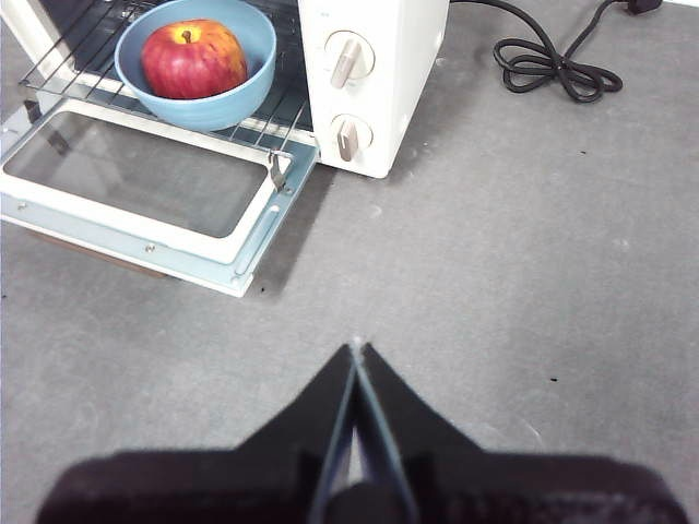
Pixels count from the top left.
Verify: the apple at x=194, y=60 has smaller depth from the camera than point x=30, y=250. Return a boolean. true
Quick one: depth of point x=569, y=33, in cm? 60.3 cm
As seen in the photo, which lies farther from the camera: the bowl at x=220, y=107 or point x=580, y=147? point x=580, y=147
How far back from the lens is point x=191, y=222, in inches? 18.4 in
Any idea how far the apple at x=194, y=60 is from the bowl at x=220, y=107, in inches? 1.5 in
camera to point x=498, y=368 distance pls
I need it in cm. 39.6 cm
